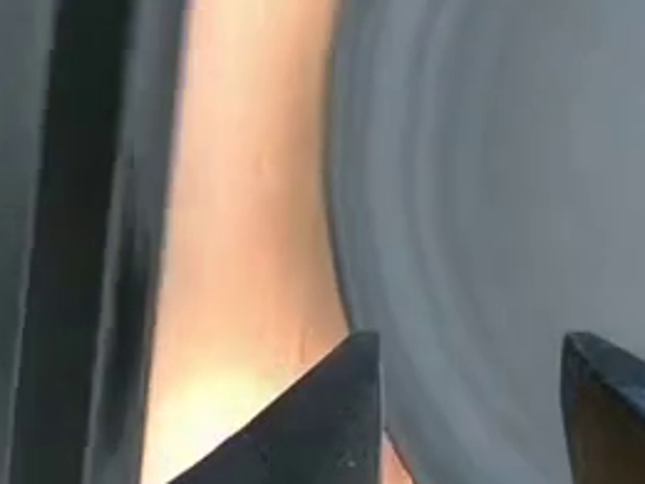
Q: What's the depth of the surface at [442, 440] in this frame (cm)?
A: 18.8
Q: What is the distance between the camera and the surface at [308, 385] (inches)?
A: 3.4
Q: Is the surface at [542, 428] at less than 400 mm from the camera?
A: yep
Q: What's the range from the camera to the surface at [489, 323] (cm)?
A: 19.6
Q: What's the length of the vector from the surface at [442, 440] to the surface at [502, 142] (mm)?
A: 73
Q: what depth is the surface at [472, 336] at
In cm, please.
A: 19.4
